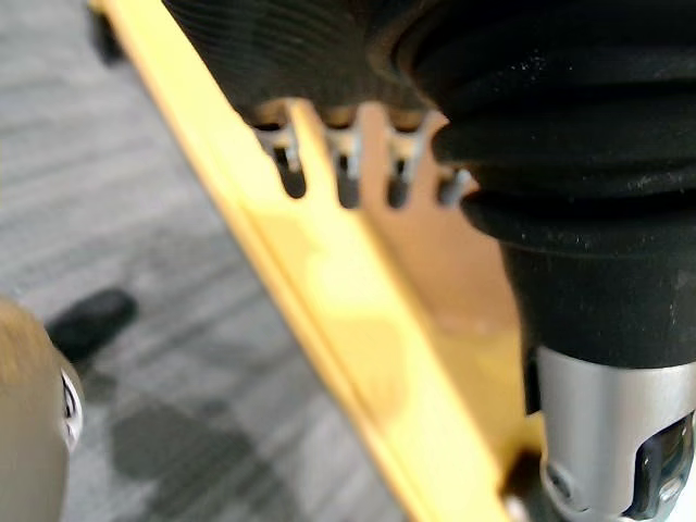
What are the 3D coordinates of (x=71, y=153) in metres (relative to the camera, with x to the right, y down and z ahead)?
(-0.450, -0.186, 0.519)

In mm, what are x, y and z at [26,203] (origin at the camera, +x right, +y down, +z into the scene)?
(-481, -99, 478)

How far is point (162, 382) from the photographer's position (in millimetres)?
518

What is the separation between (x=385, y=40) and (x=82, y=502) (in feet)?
2.105

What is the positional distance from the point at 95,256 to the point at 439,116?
58.1 centimetres

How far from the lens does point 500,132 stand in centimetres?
5.2

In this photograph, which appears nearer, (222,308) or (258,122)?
(258,122)

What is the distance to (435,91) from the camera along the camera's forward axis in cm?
6.3

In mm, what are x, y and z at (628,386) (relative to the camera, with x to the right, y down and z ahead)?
(46, 20, 56)

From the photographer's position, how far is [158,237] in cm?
55.5

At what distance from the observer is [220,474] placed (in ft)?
1.742

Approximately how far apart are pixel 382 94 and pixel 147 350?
56.6cm

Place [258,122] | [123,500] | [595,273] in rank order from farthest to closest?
1. [123,500]
2. [258,122]
3. [595,273]

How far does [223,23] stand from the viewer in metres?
0.071

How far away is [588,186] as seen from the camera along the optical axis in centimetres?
4.8

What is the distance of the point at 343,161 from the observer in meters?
0.161

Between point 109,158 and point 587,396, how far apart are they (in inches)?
27.25

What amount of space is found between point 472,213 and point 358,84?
49 mm

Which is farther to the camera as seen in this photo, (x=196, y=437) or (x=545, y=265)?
(x=196, y=437)

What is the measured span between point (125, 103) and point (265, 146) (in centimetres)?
61.0

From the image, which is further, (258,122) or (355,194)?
(355,194)

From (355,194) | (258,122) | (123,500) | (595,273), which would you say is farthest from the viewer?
(123,500)

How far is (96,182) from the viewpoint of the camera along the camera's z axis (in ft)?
1.731
